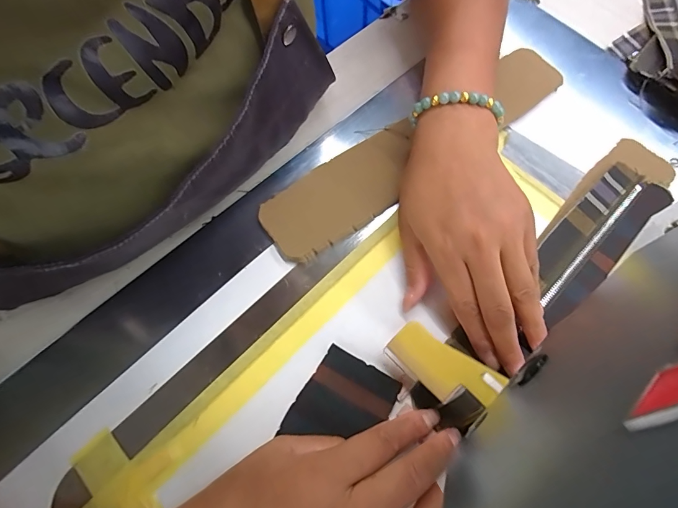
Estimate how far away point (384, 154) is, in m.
0.300
